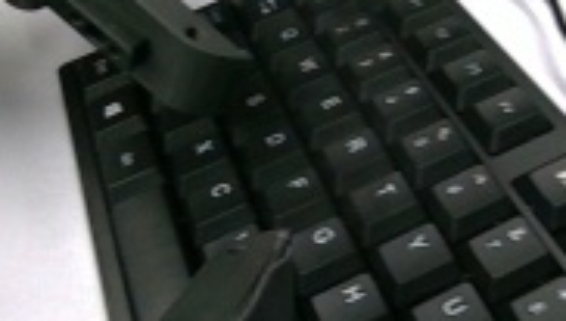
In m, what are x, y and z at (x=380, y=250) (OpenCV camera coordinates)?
(0.023, 0.021, 0.157)

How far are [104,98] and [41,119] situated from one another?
42 mm

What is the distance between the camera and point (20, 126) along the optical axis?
26.0 centimetres

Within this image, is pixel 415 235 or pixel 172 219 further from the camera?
pixel 172 219

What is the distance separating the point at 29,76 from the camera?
280mm

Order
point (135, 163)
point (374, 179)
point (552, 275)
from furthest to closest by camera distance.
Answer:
1. point (135, 163)
2. point (374, 179)
3. point (552, 275)

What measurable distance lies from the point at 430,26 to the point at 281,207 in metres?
0.08

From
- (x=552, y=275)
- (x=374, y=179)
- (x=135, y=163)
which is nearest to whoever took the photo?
(x=552, y=275)

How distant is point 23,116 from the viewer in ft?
0.86

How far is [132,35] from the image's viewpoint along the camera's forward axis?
0.505 ft

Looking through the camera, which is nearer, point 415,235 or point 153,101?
point 415,235

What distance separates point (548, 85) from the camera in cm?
20.8

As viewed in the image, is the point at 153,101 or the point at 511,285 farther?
the point at 153,101

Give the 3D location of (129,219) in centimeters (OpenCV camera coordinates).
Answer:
(-4.0, 1.6, 19.1)

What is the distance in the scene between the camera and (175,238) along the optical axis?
18.1cm

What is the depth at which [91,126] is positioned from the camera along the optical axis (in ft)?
0.73

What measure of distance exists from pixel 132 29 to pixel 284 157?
54 millimetres

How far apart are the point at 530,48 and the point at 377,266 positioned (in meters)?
0.11

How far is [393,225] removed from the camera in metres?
0.16

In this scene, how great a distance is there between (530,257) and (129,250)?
0.335 ft

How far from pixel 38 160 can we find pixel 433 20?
13.9cm

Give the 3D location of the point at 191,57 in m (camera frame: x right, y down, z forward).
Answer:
(-0.018, -0.021, 0.152)

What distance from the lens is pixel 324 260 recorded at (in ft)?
0.53
